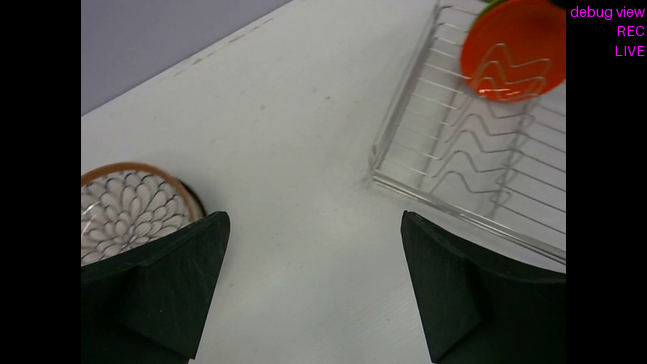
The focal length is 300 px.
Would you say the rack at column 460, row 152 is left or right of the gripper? Horizontally, the rack at column 460, row 152 is offset from the gripper to the right.
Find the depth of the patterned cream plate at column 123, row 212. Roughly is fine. Measured from the camera, the patterned cream plate at column 123, row 212 is 39 cm away.
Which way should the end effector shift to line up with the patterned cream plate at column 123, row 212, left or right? With respect to the fingers, the patterned cream plate at column 123, row 212 is located on the left.
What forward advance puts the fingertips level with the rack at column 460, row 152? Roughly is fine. The axial distance from the jaws to the rack at column 460, row 152 is 25 cm.
